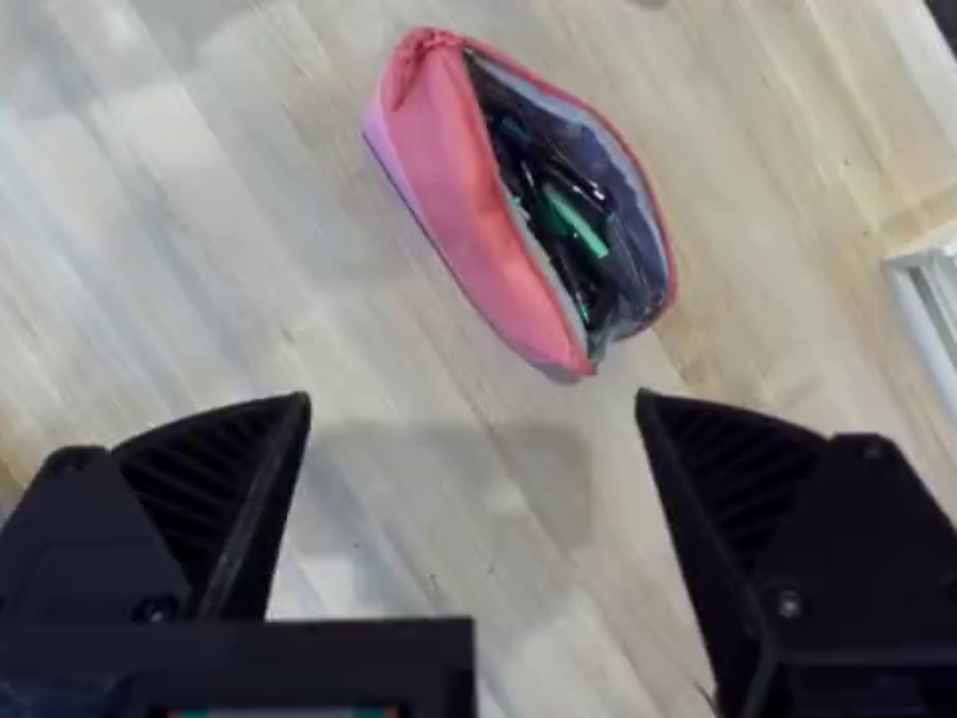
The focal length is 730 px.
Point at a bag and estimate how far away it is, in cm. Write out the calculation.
Location: (599, 286)
Endpoints: (437, 247), (610, 127)
Apparent size = √((610 − 437)² + (247 − 127)²) = 211 px
Actual size ≈ 12.5 cm
Distance from the camera = focal length × actual size ÷ apparent size = 730 × 12.5 ÷ 211 = 43.2 cm
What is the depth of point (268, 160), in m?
0.470
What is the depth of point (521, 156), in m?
0.462
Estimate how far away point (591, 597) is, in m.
0.494
